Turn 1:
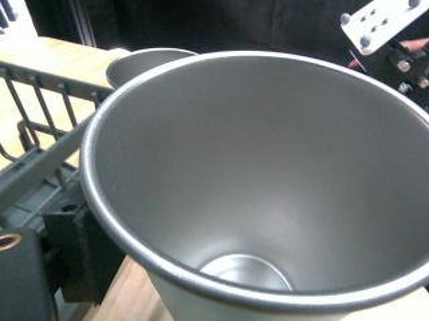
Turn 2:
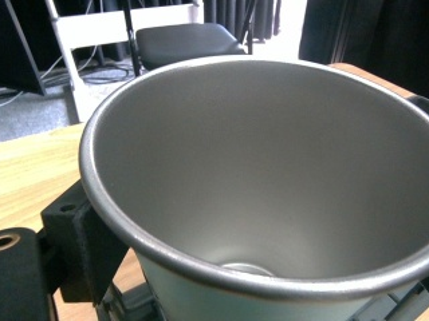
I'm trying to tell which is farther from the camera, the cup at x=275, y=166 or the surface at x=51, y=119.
surface at x=51, y=119

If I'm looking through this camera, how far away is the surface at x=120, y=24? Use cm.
154.6

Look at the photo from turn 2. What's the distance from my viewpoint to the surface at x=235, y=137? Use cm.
9.8

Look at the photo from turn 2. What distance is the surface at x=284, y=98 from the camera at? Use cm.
9.2

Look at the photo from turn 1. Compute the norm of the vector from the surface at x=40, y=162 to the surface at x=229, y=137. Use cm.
7.1

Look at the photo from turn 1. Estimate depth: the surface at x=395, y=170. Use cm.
7.1

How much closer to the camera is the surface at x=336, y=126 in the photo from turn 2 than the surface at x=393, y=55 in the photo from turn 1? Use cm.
9.1

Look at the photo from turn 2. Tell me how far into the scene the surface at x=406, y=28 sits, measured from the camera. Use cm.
115.2

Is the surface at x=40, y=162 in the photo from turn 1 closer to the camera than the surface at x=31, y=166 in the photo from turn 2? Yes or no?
yes

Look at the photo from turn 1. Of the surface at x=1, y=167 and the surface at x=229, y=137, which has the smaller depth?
surface at x=229, y=137

